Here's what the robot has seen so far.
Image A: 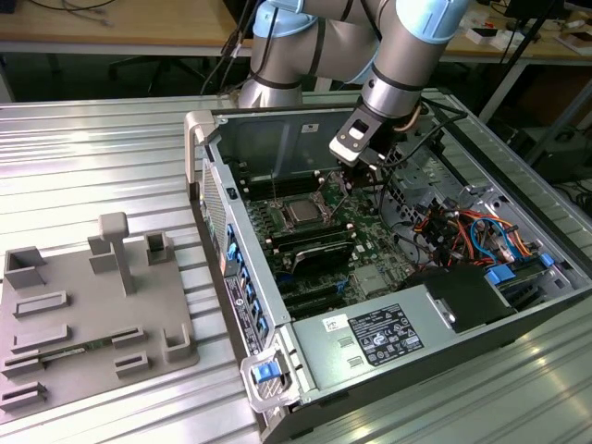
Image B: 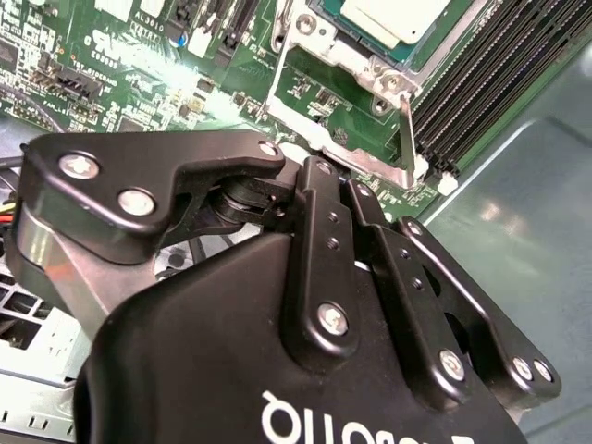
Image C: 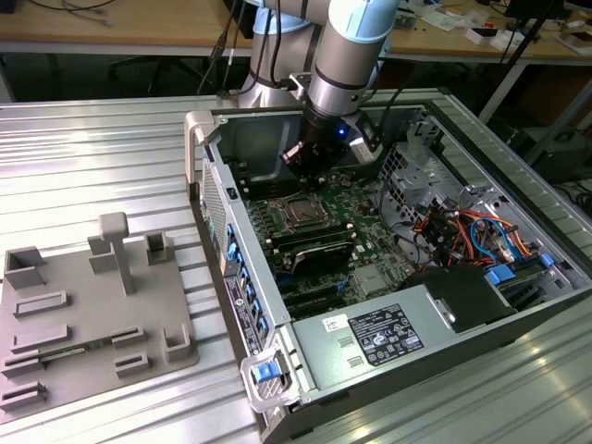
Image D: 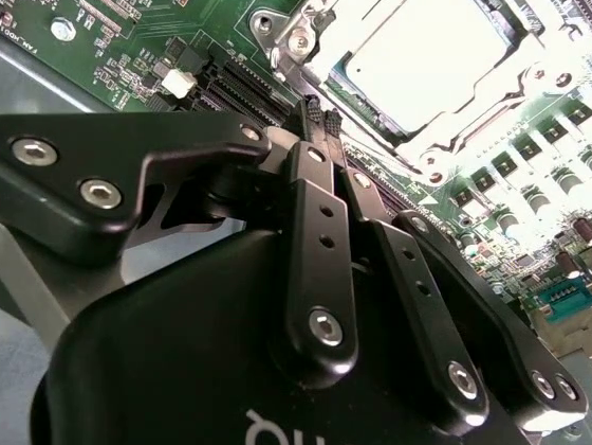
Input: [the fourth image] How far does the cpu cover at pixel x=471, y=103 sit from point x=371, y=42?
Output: About 4 centimetres, straight-line.
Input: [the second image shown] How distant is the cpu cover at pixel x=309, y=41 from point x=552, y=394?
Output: Around 15 centimetres, point to point.
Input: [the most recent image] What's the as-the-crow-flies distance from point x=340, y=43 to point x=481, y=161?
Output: About 8 centimetres apart.
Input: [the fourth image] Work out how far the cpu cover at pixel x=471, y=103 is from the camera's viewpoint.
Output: 15 centimetres, roughly.
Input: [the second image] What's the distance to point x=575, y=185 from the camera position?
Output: Somewhere near 14 centimetres.
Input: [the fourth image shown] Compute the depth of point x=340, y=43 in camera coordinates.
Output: That's 14 centimetres.
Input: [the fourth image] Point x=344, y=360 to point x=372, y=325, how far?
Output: Just about 2 centimetres.
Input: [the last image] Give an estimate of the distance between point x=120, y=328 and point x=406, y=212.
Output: Roughly 10 centimetres.
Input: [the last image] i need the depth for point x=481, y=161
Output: 18 centimetres from the camera.
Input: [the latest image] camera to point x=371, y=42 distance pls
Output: The camera is 14 centimetres from point x=371, y=42.
